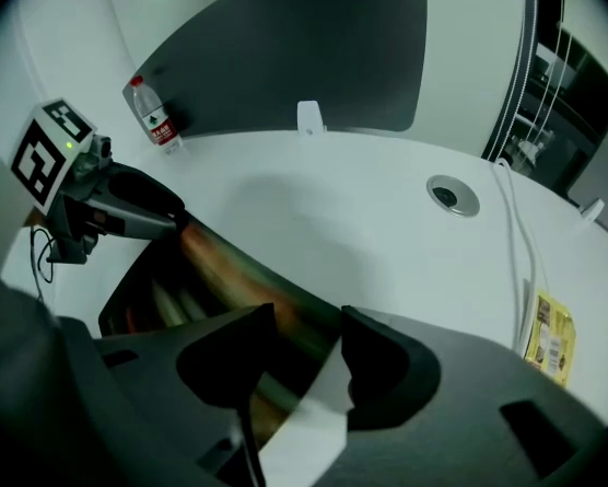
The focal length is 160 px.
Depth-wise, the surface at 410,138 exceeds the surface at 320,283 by 78 millimetres.
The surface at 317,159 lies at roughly 207 millimetres from the camera.
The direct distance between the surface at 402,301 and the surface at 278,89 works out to 319 millimetres.
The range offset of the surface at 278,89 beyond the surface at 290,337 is 83 millimetres.
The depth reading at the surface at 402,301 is 109 millimetres.
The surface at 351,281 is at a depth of 123 millimetres.
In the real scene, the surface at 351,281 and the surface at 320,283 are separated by 24 millimetres, point to point.
